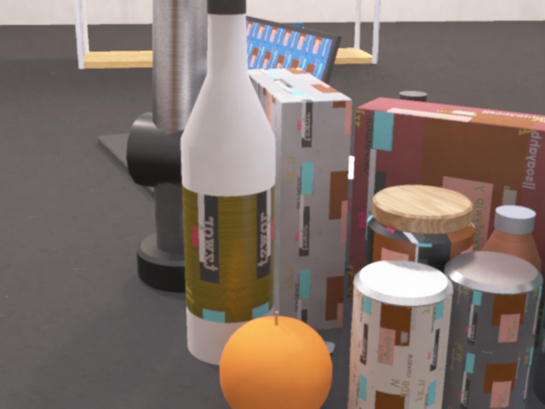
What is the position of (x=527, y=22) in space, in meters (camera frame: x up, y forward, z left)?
(0.833, 3.409, -1.169)

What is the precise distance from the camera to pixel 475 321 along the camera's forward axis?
502 mm

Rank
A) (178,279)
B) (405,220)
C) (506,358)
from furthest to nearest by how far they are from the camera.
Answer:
(178,279) → (405,220) → (506,358)

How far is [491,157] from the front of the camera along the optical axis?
2.052ft

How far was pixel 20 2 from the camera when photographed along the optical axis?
10.232 ft

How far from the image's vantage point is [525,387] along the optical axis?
1.734ft

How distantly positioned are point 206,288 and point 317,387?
136 millimetres

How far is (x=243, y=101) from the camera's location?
569mm

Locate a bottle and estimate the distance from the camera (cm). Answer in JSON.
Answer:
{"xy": [227, 193], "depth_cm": 57.4}

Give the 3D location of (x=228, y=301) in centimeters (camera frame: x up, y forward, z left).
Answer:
(-7.8, 60.4, 3.6)

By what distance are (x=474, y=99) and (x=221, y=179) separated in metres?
1.264

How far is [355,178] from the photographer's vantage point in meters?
0.696

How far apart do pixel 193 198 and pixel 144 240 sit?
22.3cm

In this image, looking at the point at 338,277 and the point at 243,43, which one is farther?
the point at 338,277

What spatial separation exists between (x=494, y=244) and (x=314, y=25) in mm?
2759

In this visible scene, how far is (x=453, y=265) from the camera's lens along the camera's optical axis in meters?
0.523

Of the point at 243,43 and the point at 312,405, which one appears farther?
the point at 243,43

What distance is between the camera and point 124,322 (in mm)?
693
